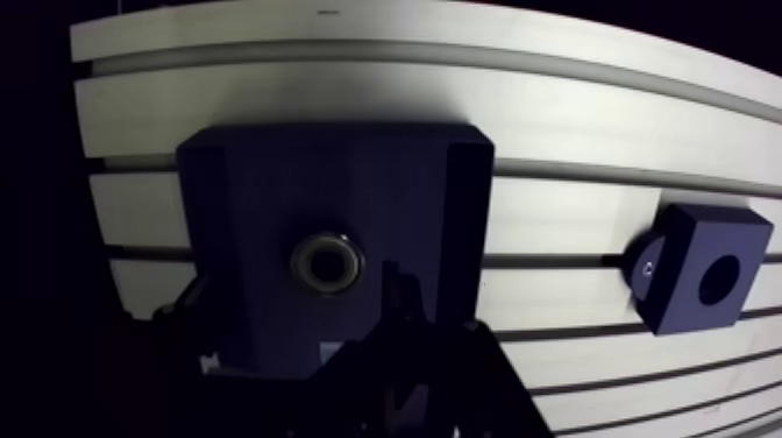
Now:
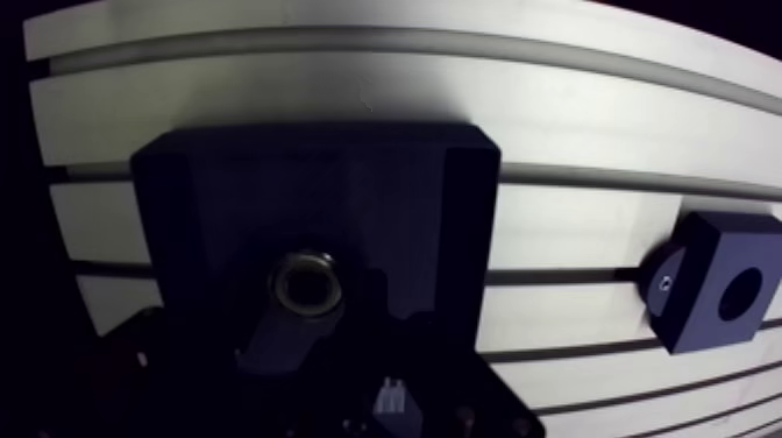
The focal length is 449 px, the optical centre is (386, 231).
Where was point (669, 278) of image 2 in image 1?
[651, 265]
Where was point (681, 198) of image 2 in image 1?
[660, 191]
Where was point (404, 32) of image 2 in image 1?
[411, 45]
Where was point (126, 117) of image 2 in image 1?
[165, 114]
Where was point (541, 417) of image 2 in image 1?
[536, 398]
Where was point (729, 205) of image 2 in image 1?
[707, 199]
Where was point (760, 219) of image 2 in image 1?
[736, 211]
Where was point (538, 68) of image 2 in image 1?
[528, 76]
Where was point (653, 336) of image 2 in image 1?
[639, 319]
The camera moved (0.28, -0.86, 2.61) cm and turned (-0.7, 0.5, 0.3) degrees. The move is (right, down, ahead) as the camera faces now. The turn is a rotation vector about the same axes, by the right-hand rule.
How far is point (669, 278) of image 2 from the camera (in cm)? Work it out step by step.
Match in image 1: (651, 265)
Lens distortion: too large to triangulate
Depth: about 19.3 cm
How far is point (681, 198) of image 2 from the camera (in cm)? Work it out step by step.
Match in image 1: (660, 191)
Lens distortion: too large to triangulate
Depth: about 18.3 cm
